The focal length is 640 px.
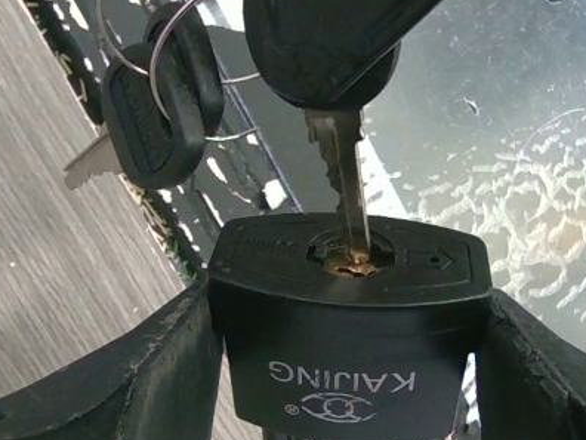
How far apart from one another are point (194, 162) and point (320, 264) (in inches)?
1.24

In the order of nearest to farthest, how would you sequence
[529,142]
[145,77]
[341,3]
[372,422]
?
[341,3], [145,77], [372,422], [529,142]

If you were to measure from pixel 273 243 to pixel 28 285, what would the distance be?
6.72 inches

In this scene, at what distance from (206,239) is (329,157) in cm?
19.8

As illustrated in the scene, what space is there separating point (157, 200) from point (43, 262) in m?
0.057

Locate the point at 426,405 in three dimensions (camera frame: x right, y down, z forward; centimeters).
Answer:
(2.8, 3.9, 13.2)

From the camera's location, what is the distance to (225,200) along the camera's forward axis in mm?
319

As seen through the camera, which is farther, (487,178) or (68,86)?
(487,178)

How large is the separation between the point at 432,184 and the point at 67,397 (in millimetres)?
331

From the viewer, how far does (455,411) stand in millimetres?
134

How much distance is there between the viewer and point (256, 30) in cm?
10.2

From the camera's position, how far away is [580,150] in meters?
0.483

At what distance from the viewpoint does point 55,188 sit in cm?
27.8

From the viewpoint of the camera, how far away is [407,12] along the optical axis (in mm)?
91

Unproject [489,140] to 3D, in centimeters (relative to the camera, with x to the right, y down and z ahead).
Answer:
(13.4, -5.4, 42.6)

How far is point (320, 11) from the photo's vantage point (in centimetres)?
9.5

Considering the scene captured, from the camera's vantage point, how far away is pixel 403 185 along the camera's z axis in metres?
0.378

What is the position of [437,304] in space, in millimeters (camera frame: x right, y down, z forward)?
(27, 16, 117)

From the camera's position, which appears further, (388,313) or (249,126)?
(249,126)

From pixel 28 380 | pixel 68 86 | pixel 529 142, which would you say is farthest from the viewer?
pixel 529 142

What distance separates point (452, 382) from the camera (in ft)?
0.423

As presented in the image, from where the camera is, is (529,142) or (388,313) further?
(529,142)

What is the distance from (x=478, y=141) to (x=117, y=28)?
239mm
